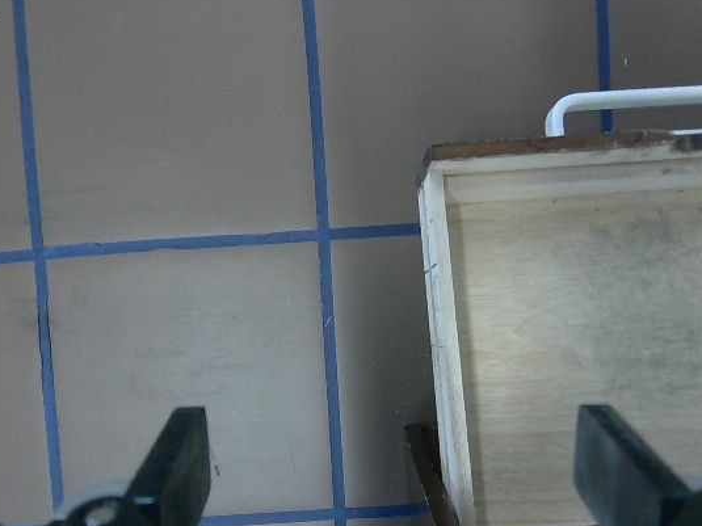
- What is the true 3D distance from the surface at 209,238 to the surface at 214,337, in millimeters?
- roughly 84 millimeters
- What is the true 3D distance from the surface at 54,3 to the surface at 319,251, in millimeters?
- roughly 301 millimeters
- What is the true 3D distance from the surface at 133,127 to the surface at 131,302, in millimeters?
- roughly 146 millimeters
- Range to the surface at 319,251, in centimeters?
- roughly 51 centimeters
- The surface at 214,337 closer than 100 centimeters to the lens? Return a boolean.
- true
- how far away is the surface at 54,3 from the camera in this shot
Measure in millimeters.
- roughly 506 millimeters
